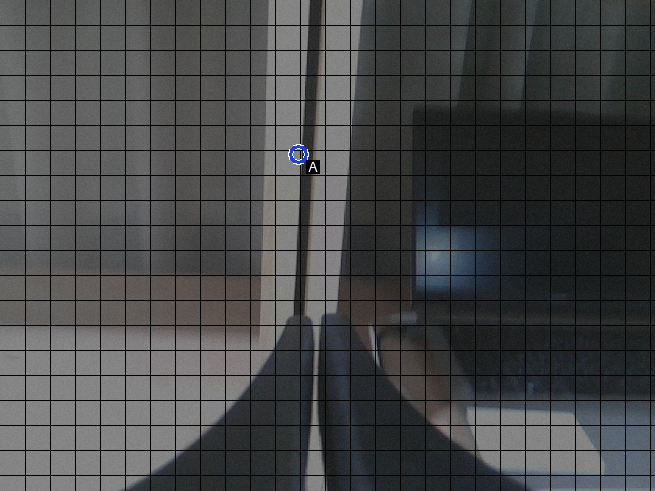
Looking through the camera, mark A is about 0.242 m away.
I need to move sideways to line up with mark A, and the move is 0.005 m to the left.
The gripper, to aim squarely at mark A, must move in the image up.
